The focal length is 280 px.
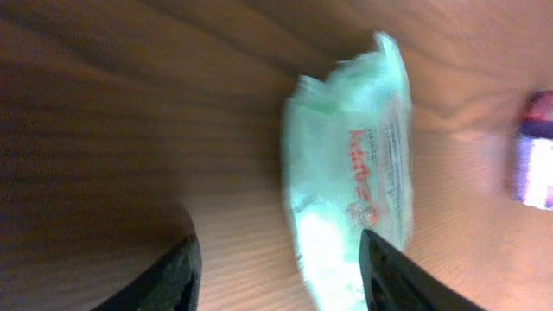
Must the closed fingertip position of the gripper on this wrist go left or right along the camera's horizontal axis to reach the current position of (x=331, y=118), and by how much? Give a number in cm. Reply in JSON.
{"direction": "right", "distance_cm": 2.4}

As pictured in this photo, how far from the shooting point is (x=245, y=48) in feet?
0.33

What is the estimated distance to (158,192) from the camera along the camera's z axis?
9.0 centimetres

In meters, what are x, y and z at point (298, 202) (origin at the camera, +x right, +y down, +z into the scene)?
(0.010, 0.020, 0.119)

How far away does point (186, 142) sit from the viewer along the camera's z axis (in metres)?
0.09

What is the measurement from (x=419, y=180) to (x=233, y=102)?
173mm

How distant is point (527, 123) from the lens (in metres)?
0.37

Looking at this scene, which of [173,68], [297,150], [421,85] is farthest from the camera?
[421,85]

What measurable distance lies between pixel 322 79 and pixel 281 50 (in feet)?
0.09

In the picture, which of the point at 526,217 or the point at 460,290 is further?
the point at 526,217

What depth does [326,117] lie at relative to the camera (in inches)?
4.57

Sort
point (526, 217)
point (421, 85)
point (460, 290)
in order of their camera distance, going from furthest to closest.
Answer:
point (526, 217)
point (460, 290)
point (421, 85)

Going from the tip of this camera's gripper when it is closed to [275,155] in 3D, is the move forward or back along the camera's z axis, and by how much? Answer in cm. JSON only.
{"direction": "forward", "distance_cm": 2.4}

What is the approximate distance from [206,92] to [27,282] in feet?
0.23

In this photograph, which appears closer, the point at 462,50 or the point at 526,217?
the point at 462,50

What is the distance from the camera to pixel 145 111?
83 millimetres

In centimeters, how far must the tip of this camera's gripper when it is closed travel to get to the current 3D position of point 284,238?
3.6

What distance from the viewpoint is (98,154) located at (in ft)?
0.25

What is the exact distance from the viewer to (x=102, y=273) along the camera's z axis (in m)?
0.08

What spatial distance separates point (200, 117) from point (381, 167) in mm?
89

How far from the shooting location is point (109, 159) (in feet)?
0.26

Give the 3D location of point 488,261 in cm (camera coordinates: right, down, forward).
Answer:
(32.8, 16.3, 42.4)

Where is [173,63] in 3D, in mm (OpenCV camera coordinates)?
(-31, -28, 86)

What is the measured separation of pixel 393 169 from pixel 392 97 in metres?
0.04

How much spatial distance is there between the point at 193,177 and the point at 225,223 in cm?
2.4

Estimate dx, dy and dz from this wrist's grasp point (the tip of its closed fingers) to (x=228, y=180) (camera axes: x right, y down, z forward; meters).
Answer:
(-0.017, -0.025, 0.011)

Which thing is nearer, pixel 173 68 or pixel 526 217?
pixel 173 68
